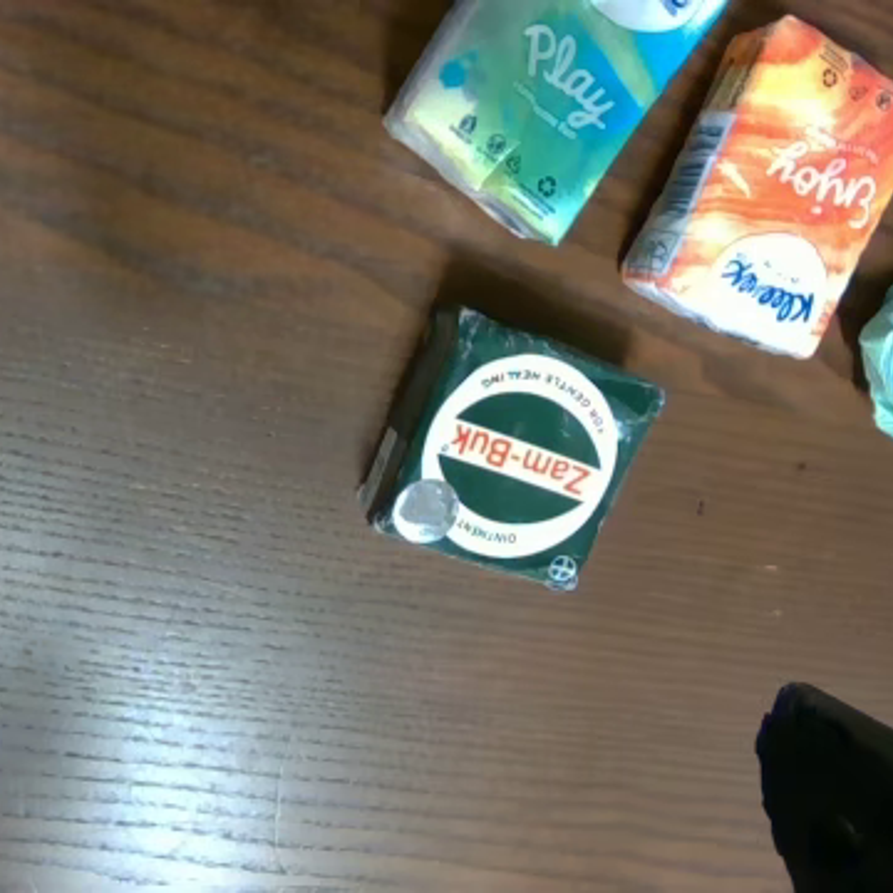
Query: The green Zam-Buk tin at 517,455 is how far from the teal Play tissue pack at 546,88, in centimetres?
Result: The distance is about 8.7 centimetres.
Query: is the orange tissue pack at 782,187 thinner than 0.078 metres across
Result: Yes
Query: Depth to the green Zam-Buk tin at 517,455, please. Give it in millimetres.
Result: Maybe 208 millimetres.
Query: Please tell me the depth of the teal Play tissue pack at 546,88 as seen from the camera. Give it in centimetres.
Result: About 18.2 centimetres.
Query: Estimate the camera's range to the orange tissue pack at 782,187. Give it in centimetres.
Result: That's 20.4 centimetres.
